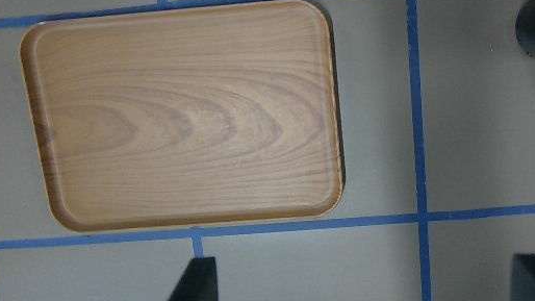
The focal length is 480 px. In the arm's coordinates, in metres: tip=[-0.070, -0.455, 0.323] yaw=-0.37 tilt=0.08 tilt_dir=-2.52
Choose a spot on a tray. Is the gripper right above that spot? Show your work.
Tray: at (180, 118)
Going straight down, the gripper lands at: (350, 95)
Error right in the image ≈ -0.174 m
Error up in the image ≈ -0.024 m
Image right, in the arm's axes = (cos(yaw), sin(yaw)) = (cos(-0.37), sin(-0.37)) = (0.932, -0.362)
Image up, in the arm's axes = (-sin(yaw), cos(yaw)) = (0.362, 0.932)
Move = error right × image right + error up × image up = -0.174 × (0.932, -0.362) + (-0.024) × (0.362, 0.932) = (-0.171, 0.041) m
Goal = tip + move = (-0.070, -0.455) + (-0.171, 0.041) = (-0.241, -0.414) m
Distance to move = √((-0.171)² + 0.041²) = 0.176 m
Lined up (within 0.02 m)? 0.176 ≥ 0.02, so no
